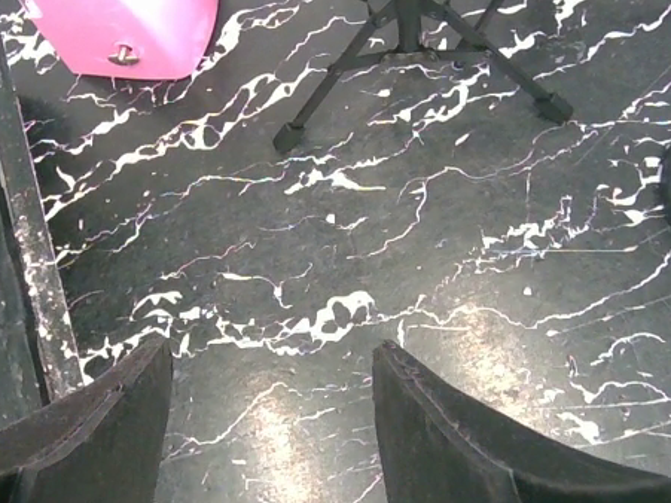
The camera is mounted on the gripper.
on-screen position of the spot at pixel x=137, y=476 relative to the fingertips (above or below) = below
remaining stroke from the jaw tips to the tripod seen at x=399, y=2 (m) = 0.227
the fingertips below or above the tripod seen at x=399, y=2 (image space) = below
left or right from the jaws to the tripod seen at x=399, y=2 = right
